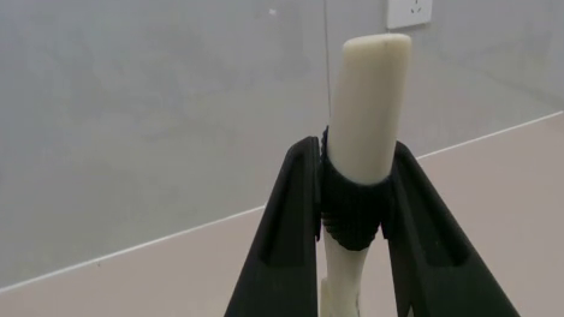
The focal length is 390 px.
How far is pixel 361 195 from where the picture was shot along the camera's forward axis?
95mm

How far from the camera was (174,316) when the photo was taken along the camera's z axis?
45.1 centimetres

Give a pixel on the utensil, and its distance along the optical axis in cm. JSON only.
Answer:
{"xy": [370, 93], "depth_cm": 8.2}

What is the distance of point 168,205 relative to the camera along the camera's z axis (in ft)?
1.714

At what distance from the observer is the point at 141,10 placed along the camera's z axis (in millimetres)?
409

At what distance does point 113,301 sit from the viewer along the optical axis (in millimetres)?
464

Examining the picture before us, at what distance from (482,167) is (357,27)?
1.002 ft

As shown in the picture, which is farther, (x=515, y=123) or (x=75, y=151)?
(x=515, y=123)

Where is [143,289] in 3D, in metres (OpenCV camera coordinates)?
(-0.163, 0.157, 0.476)

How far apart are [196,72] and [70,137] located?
14.9cm

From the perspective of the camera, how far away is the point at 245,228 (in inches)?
21.65

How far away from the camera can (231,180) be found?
0.539 meters

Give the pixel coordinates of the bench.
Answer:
(563, 217)

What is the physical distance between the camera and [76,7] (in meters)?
0.389

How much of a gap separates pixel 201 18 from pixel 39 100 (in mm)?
179

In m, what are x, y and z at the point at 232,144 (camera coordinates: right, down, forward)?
(-0.062, -0.017, 0.514)

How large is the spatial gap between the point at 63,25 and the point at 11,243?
256 millimetres

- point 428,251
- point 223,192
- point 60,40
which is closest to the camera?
point 428,251

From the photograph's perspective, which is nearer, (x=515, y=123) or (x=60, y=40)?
(x=60, y=40)
